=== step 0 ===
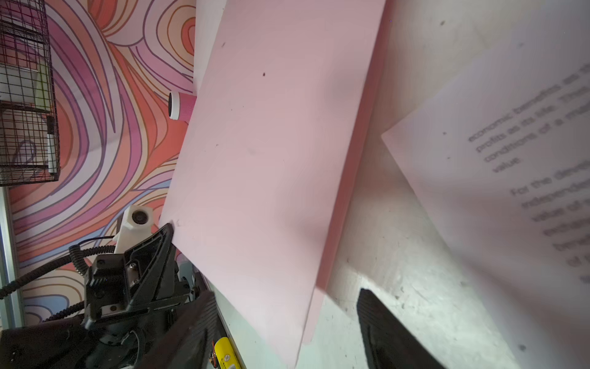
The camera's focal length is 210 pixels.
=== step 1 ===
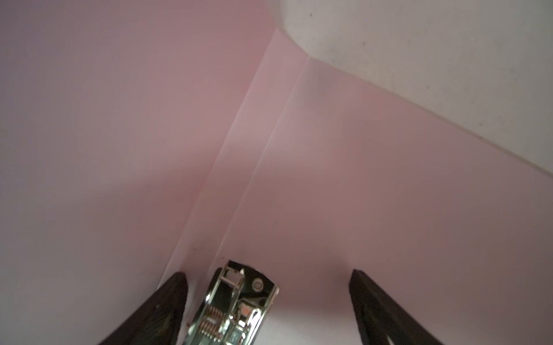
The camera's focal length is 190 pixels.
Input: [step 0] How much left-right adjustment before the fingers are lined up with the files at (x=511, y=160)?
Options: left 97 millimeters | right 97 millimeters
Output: right 97 millimeters
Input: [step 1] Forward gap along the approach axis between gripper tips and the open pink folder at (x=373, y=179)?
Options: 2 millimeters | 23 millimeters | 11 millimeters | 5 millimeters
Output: 23 millimeters
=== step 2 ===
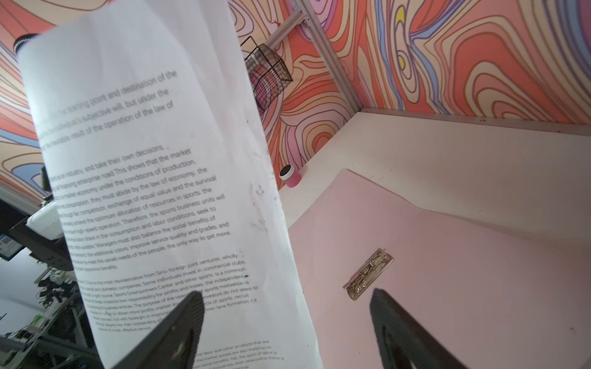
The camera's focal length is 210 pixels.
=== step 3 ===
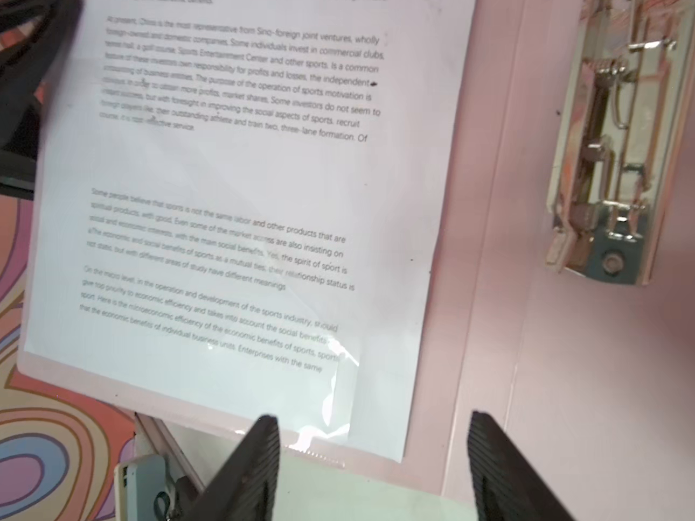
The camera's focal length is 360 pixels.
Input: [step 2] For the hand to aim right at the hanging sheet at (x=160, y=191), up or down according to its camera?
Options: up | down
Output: up
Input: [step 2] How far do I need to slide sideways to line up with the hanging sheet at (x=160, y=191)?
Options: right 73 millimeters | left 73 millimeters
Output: left 73 millimeters
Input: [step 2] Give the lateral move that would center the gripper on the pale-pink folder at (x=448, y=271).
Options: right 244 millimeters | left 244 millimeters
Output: right 244 millimeters
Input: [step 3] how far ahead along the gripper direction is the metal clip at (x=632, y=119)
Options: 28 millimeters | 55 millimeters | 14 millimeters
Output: 55 millimeters
